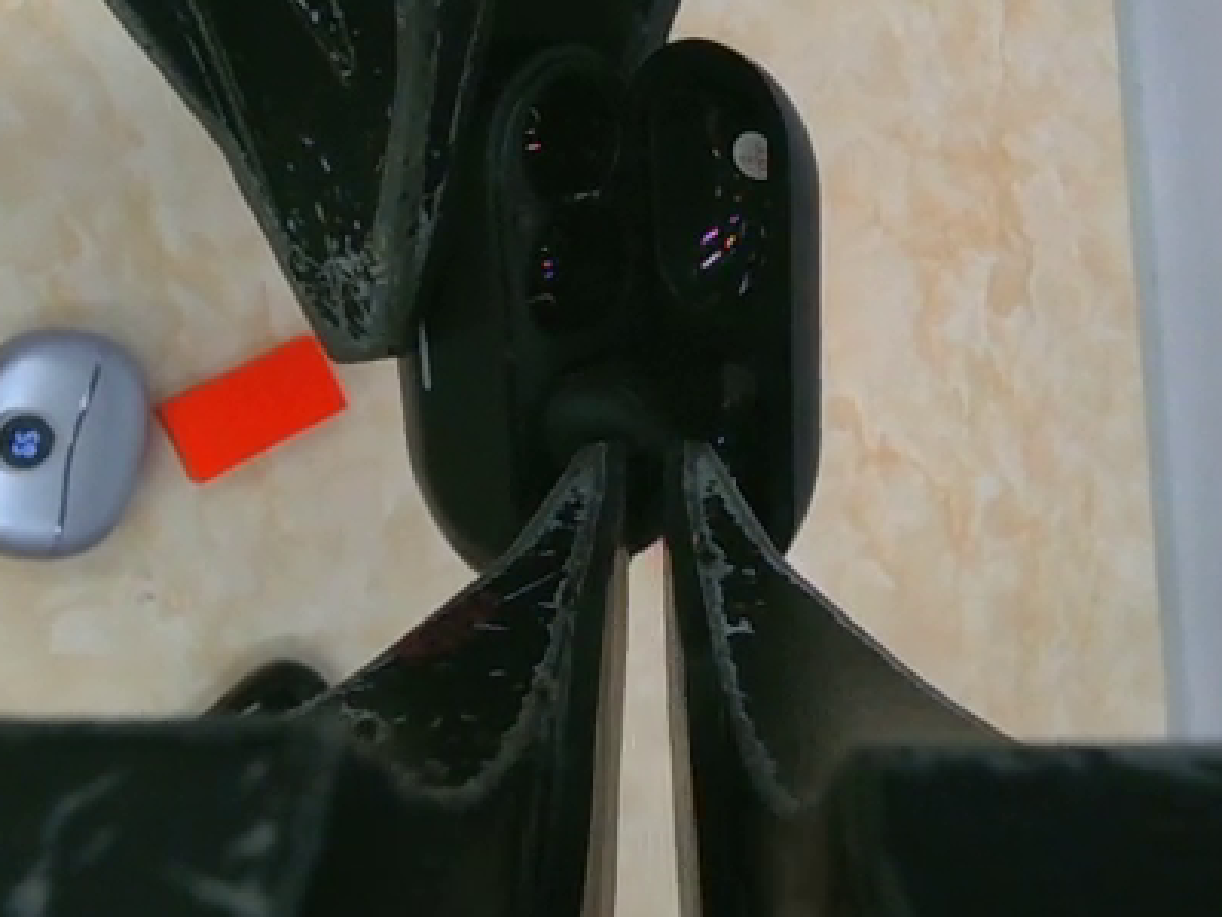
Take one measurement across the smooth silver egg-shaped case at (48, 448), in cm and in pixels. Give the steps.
Actual size ≈ 6.1 cm
Endpoints: (27, 555), (72, 330)
Size in pixels = sqrt((72 - 27)^2 + (555 - 330)^2) = 229 px
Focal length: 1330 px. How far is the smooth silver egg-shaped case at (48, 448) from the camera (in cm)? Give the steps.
Depth = focal length * actual size / size in pixels = 1330 * 6.1 / 229 = 35.4 cm
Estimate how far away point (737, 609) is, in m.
0.095
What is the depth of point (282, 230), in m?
0.147
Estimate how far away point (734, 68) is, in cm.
14.6
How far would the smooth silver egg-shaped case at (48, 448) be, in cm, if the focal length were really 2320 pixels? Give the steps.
Depth = focal length * actual size / size in pixels = 2320 * 6.1 / 229 = 61.8 cm
